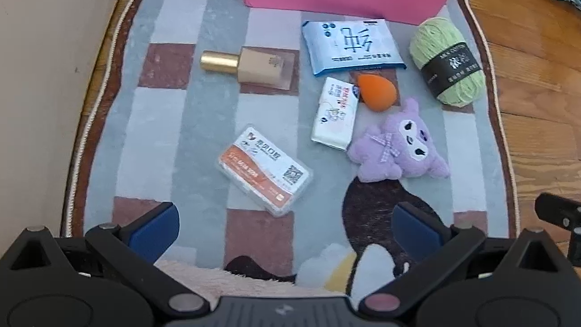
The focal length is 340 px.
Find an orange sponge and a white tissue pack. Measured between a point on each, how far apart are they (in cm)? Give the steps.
Orange sponge: pixel (376, 92), depth ~ 37.7 cm
White tissue pack: pixel (335, 114), depth ~ 37.1 cm
Offset in the image plane ~ 5.6 cm
Depth offset = 37.7 - 37.1 = 0.6 cm
Straight-line distance = sqrt(offset in the image plane**2 + depth offset**2) = sqrt(5.6**2 + 0.6**2) = 5.6 cm
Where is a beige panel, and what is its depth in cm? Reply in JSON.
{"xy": [11, 30], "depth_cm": 21.1}
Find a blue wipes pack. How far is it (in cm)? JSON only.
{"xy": [350, 44], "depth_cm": 41.2}
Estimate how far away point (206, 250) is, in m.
0.329
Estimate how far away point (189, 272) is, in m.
0.279
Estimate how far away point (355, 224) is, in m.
0.353
